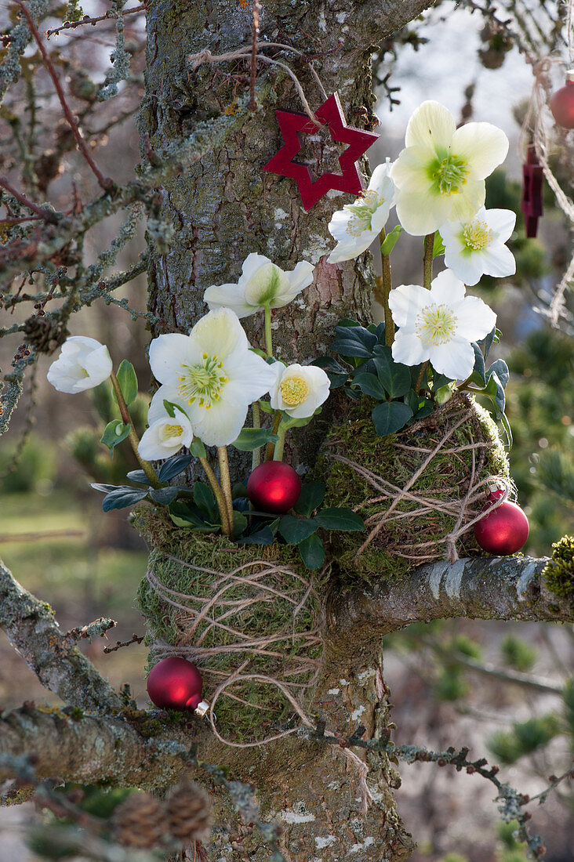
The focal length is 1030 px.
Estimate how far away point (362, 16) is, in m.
0.797
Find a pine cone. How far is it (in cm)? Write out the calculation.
Position in the image: (189, 813)
Endpoints: (187, 782), (190, 843)
Size in the image = √((190 − 187)² + (843 − 782)²) = 61 px
Actual size ≈ 3.6 cm
Distance from the camera = focal length × actual size ÷ size in the image = 1030 × 3.6 ÷ 61 = 60.8 cm
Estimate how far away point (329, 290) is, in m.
0.836
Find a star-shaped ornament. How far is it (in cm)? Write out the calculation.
Position in the image: (337, 135)
Endpoints: (322, 197), (323, 103)
Size in the image = √((323 − 322)² + (197 − 103)²) = 94 px
Actual size ≈ 7.1 cm
Distance from the camera = focal length × actual size ÷ size in the image = 1030 × 7.1 ÷ 94 = 77.8 cm
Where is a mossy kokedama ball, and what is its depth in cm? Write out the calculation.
Position in the image: (395, 472)
Endpoints: (332, 552), (488, 414)
Size in the image = √((488 − 332)² + (552 − 414)²) = 208 px
Actual size ≈ 15.4 cm
Distance from the camera = focal length × actual size ÷ size in the image = 1030 × 15.4 ÷ 208 = 76.3 cm
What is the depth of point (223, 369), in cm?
69.3
